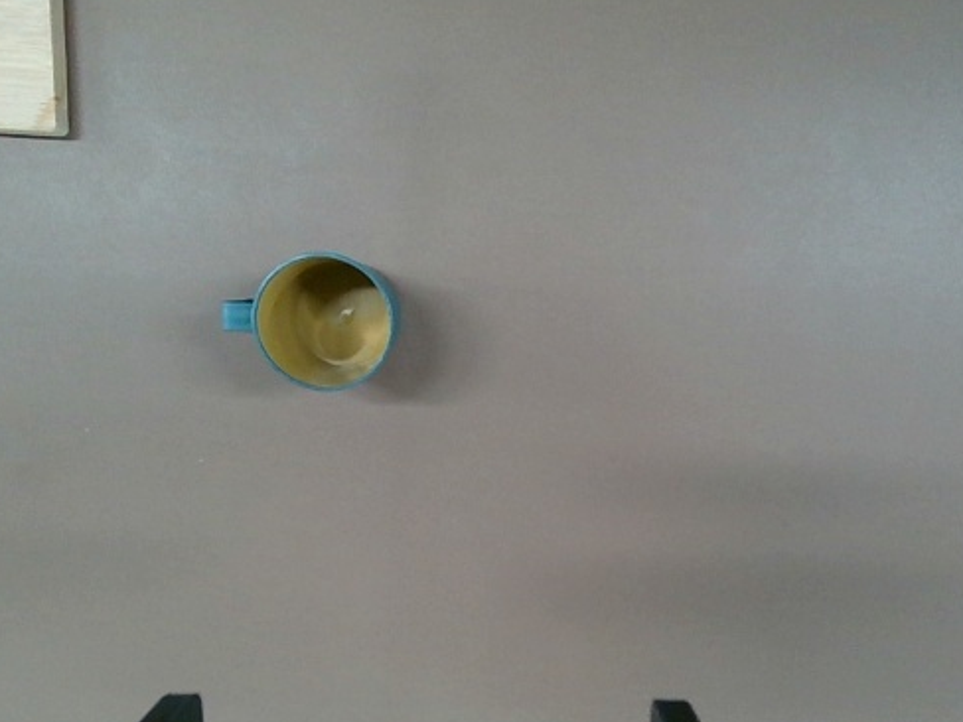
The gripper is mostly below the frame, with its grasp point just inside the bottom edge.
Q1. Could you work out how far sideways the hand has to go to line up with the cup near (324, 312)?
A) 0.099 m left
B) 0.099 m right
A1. A

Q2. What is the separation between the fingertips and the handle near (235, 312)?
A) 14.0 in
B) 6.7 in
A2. A

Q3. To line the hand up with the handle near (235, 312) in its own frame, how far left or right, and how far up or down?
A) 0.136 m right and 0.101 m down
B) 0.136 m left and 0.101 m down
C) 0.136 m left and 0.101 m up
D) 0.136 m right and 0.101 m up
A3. C

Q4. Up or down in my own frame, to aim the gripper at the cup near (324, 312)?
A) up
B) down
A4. A

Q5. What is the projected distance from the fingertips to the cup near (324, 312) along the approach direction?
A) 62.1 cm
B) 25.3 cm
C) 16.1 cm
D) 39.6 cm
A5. D

